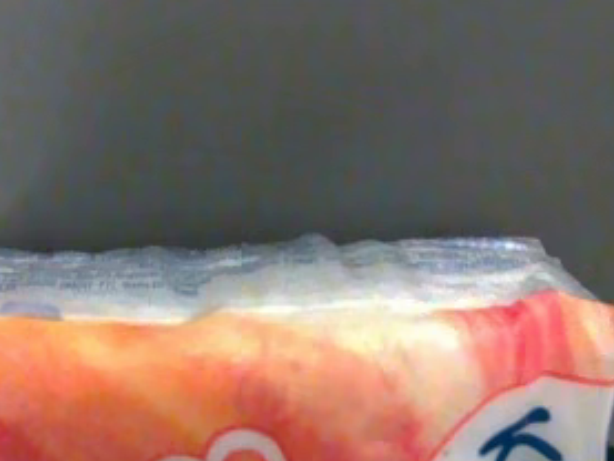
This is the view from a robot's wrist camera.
Tell me which of the spot at (69, 369) and the spot at (550, 87) is more distant from the lens.
[A] the spot at (69, 369) [B] the spot at (550, 87)
B
the spot at (302, 364) further than 30 millimetres from cam
[A] Yes [B] No
A
If you stretched a string from the spot at (69, 369) straight to the spot at (413, 54), how long would it be?
[A] 102 millimetres [B] 48 millimetres
B
Can you tell how far the spot at (351, 411) is from the camera?
[A] 65 millimetres [B] 108 millimetres
A
What's the depth of the spot at (413, 54) in this frame?
[A] 42 millimetres [B] 79 millimetres
B
Along the viewing direction, how far away is the spot at (466, 5)?
[A] 113 millimetres [B] 78 millimetres
B
